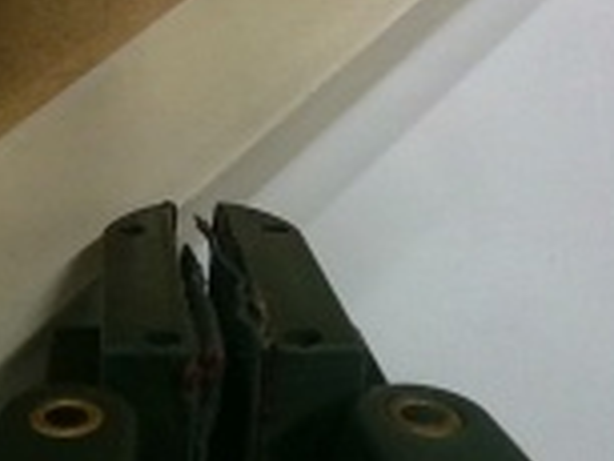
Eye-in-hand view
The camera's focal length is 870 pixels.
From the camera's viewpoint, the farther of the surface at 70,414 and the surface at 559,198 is the surface at 559,198.
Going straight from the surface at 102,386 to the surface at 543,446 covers 69 millimeters.
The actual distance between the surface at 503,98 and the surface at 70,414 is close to 100 millimeters.
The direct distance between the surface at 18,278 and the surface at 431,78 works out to 85 millimeters.
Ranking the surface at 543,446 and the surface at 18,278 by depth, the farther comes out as the surface at 543,446.
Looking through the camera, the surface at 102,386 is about 73 millimeters away.
